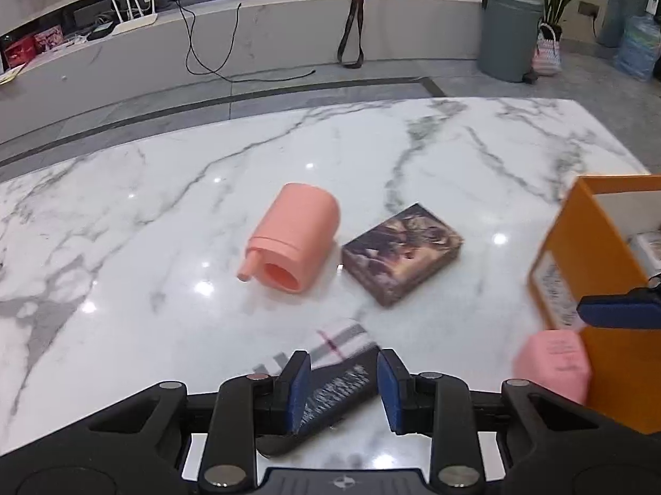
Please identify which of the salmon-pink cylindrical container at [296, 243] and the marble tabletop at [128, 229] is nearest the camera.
That would be the salmon-pink cylindrical container.
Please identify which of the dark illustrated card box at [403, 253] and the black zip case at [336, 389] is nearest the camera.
That would be the black zip case.
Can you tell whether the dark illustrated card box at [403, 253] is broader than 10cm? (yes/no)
no
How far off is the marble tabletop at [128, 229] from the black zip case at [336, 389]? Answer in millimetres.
276mm
